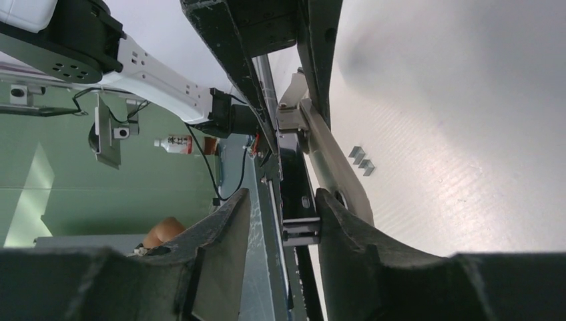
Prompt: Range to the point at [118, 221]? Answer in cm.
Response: Its depth is about 143.3 centimeters.

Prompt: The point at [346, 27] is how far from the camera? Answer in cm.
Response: It's roughly 36.0 centimeters from the lens.

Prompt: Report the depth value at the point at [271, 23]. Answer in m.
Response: It's 0.185 meters away.

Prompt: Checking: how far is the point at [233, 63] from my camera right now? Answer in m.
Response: 0.168 meters from the camera.

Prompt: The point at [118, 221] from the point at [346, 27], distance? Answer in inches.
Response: Looks like 58.6 inches.

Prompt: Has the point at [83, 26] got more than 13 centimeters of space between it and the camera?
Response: yep

